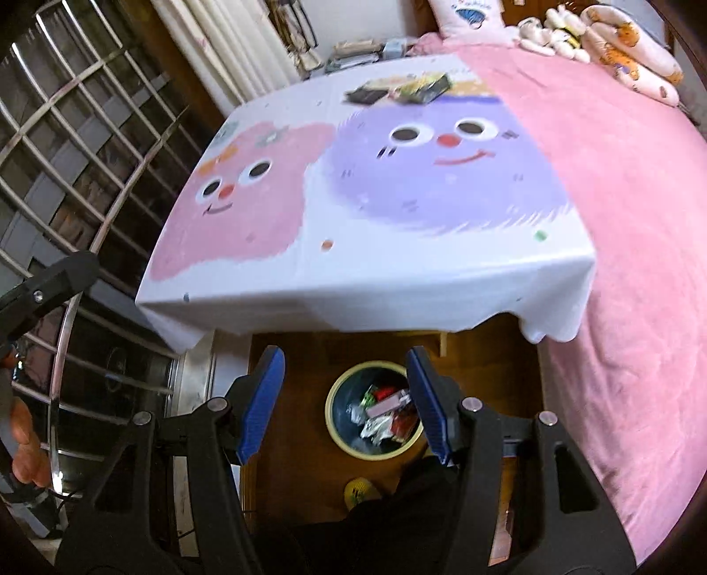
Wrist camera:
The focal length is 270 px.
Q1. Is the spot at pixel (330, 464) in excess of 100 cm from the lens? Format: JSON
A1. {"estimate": false}

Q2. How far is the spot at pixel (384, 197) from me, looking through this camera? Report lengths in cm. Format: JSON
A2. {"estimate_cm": 31.8}

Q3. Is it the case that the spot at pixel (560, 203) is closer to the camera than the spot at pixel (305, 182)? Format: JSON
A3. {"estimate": true}

